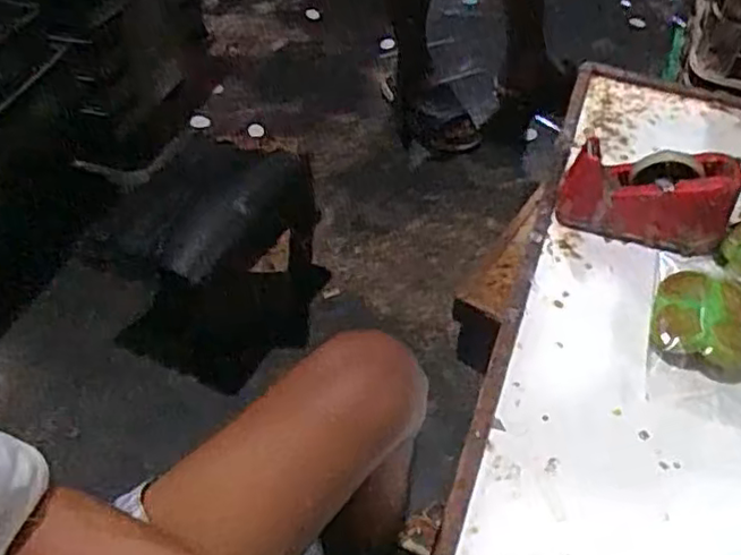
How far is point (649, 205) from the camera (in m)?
0.822
